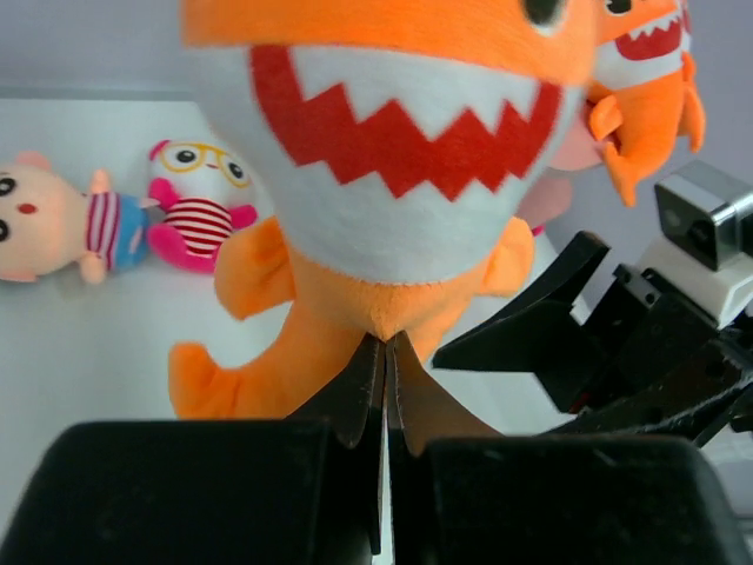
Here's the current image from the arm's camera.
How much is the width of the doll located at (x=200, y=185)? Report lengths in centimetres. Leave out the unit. 11.2
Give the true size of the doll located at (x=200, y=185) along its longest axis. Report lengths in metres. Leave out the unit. 0.163
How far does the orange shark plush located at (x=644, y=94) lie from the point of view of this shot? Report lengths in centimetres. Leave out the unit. 44.3
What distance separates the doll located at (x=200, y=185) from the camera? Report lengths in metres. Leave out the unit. 0.558
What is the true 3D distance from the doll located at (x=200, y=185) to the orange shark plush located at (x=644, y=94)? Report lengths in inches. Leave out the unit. 19.5
